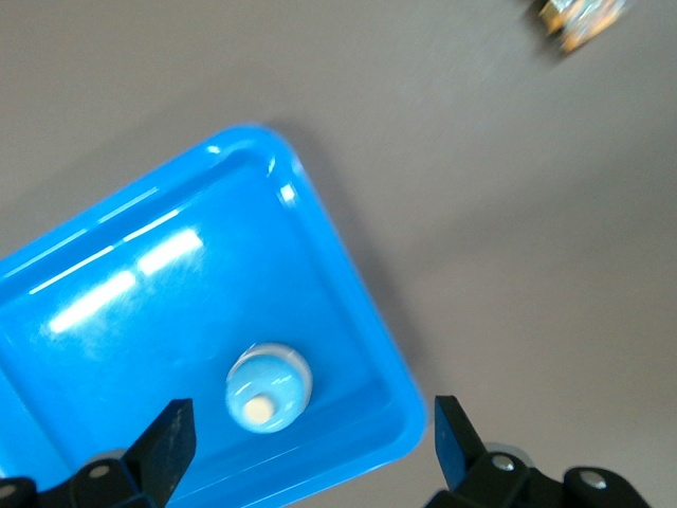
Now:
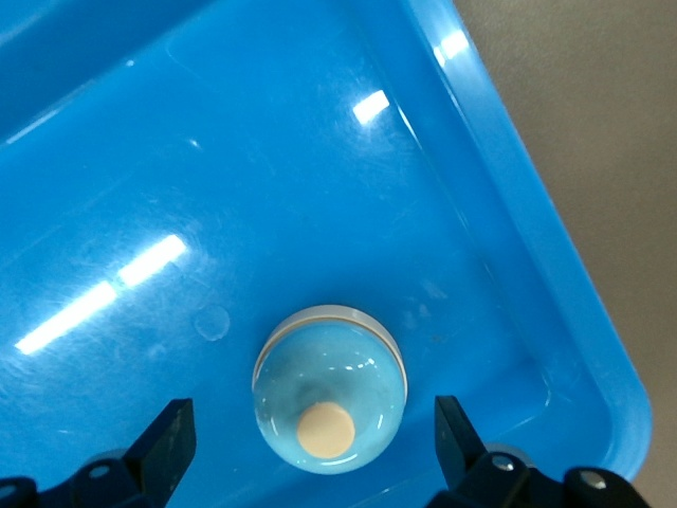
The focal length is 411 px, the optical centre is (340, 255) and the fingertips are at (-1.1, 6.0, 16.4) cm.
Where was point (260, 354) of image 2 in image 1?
[233, 366]
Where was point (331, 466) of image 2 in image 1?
[262, 429]
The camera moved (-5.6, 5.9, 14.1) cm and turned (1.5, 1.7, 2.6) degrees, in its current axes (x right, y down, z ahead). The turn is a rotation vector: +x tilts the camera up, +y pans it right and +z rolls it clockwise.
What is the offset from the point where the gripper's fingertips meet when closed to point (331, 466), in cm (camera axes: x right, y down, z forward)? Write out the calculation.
Same point in image 1: (262, 429)
Lens distortion: small
Corrected for the turn = (262, 429) rotated by (-1.5, -1.7, -2.6) degrees = (257, 447)
Parallax in x = 257 - 331 = -74 px
Pixels from centre = 257 - 340 = -83 px
Depth = (focal length * move right - pixels from centre * move ahead) / parallax = (411 * (-5.6) - (-83) * 14.1) / (-74) = (-2301.6 - (-1170.3)) / (-74) = -1131.3 / (-74) = 15.3 cm
Right of the camera = (x - centre x) * depth / focal length = (331 - 340) * 15.3 / 411 = -0.3 cm
Down from the camera = (y - centre y) * depth / focal length = (466 - 255) * 15.3 / 411 = 7.9 cm
Offset = (right, down, depth) - fingertips = (-0.3, 7.9, 15.3) - (-1.1, 6.0, 16.4) = (0.8, 1.9, -1.1) cm
Between the fingers? no
